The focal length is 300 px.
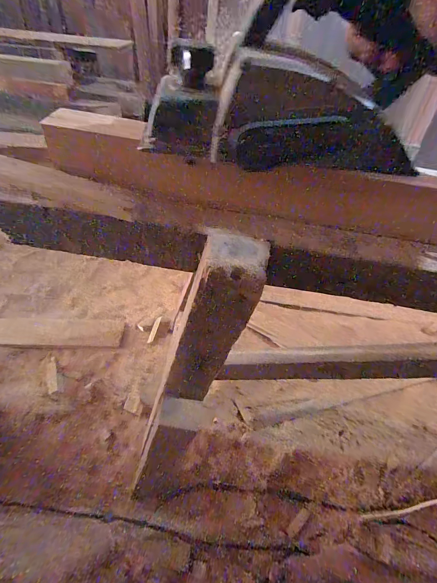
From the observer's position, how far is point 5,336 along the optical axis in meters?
1.132

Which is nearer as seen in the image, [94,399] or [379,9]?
[379,9]

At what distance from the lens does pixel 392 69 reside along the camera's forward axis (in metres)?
0.278

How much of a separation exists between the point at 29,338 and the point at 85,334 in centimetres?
20.7

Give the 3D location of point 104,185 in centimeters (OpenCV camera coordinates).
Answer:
(-12.8, -12.0, 33.8)

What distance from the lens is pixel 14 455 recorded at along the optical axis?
2.840ft

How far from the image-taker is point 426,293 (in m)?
0.359

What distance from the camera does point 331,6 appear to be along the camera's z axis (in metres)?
0.246

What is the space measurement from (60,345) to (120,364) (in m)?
0.246

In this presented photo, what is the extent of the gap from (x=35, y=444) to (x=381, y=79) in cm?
115.3

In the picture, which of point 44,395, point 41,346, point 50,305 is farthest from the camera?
point 50,305

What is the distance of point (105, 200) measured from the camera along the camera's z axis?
342 millimetres

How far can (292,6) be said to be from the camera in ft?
0.818

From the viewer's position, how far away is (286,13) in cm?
25.4

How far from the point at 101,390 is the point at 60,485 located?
0.282m

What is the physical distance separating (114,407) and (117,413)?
2.2 centimetres

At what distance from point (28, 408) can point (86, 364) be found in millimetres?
211

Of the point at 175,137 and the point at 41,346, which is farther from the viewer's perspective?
the point at 41,346

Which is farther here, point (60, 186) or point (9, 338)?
point (9, 338)

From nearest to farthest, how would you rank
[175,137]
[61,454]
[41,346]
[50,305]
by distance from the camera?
[175,137], [61,454], [41,346], [50,305]

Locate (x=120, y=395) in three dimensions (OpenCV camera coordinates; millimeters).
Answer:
(-333, 355, 1023)

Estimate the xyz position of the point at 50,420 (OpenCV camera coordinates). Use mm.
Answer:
(-539, 412, 963)

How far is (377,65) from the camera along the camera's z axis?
0.910 ft
